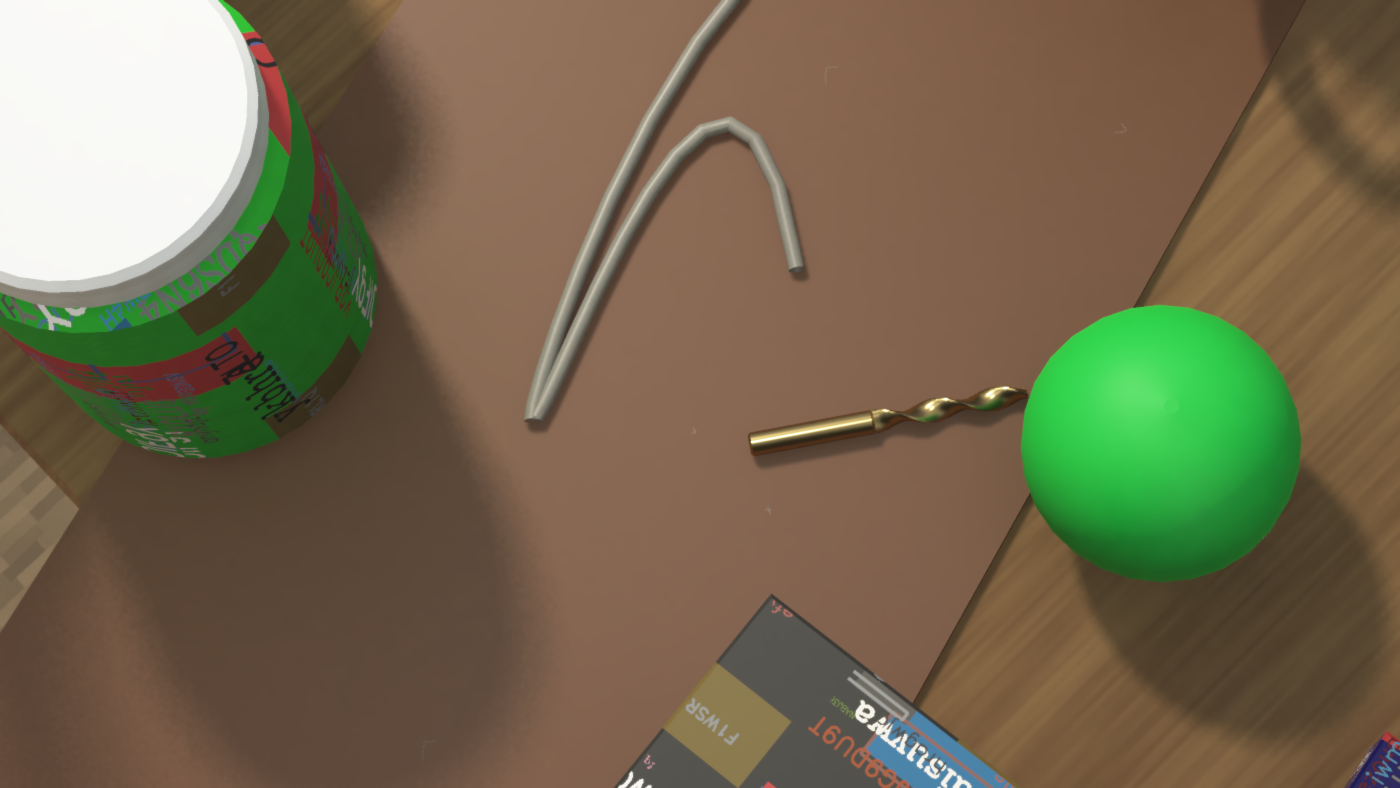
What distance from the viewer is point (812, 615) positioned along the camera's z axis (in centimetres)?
72.7

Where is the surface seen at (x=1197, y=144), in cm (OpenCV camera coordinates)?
(13.0, -6.5, 75.4)

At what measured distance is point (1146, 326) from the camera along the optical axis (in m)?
0.681

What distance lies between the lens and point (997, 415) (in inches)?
29.06

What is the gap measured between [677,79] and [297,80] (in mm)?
104

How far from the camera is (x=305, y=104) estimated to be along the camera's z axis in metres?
0.779

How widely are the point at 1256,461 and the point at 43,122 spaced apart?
285 mm

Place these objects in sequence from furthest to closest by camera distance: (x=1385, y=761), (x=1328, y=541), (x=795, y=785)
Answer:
1. (x=1328, y=541)
2. (x=1385, y=761)
3. (x=795, y=785)

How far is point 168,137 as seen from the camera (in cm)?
63.0

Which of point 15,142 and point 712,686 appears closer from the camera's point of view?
point 712,686

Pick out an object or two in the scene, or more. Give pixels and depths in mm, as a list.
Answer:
- ball (1161, 443): 666 mm

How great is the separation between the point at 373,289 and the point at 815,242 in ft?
0.378

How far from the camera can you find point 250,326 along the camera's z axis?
2.206ft

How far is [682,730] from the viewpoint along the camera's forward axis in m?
0.554

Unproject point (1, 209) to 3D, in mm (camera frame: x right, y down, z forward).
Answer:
(-152, -40, 628)

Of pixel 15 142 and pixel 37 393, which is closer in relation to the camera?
pixel 15 142

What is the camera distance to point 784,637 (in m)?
0.558

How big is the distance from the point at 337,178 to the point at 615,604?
5.02 inches
